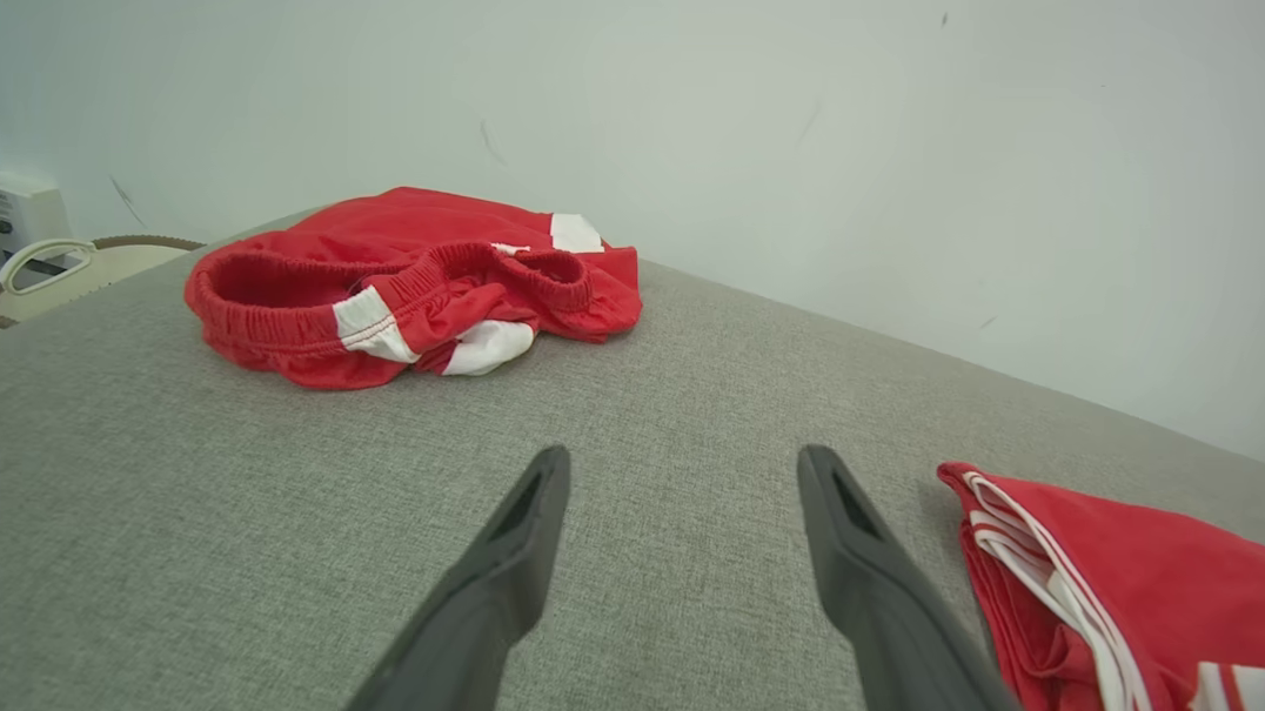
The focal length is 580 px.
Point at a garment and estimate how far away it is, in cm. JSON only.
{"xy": [417, 280], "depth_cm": 23.3}
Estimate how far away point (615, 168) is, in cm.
57.5
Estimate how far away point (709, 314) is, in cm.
37.3
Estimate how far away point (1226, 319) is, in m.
0.573
